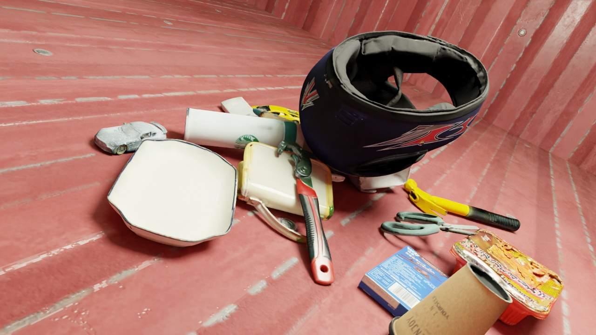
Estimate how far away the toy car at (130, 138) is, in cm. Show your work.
Edge pixels: (96, 144), (165, 128)
Actual span across the line of sight ≈ 11.8 cm
Span in pixels = √((165 - 96)² + (144 - 128)²) = 71 px
Focal length ≈ 430 px
Distance from the camera = focal length × actual span / span in pixels = 430 × 11.8 / 71 = 71.5 cm
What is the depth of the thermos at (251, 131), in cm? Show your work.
Edge pixels: (184, 125), (303, 140)
Actual span across the line of sight ≈ 22.8 cm
Span in pixels = √((303 - 184)² + (140 - 125)²) = 120 px
Distance from the camera = focal length × actual span / span in pixels = 430 × 22.8 / 120 = 81.7 cm
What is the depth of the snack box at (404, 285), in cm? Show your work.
Edge pixels: (376, 301), (426, 259)
Actual span across the line of sight ≈ 9.8 cm
Span in pixels = √((426 - 376)² + (301 - 259)²) = 65 px
Distance from the camera = focal length × actual span / span in pixels = 430 × 9.8 / 65 = 64.8 cm
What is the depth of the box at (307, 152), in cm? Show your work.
Edge pixels: (255, 108), (317, 159)
Actual span across the line of sight ≈ 17.0 cm
Span in pixels = √((317 - 255)² + (159 - 108)²) = 80 px
Distance from the camera = focal length × actual span / span in pixels = 430 × 17.0 / 80 = 91.4 cm
